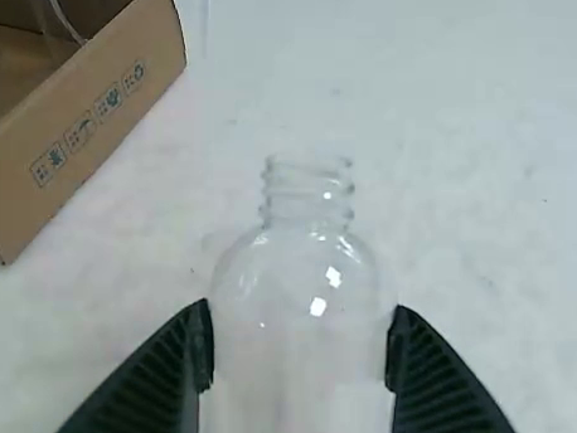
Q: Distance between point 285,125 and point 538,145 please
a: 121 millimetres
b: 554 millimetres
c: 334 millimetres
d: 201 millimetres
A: a
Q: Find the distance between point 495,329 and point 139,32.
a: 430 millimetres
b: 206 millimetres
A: b
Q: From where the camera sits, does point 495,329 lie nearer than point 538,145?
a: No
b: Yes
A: b
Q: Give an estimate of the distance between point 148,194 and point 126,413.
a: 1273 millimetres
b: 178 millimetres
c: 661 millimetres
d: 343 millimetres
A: b
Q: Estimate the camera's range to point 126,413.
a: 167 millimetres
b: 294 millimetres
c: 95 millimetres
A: c
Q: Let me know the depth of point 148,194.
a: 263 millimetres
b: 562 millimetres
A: a
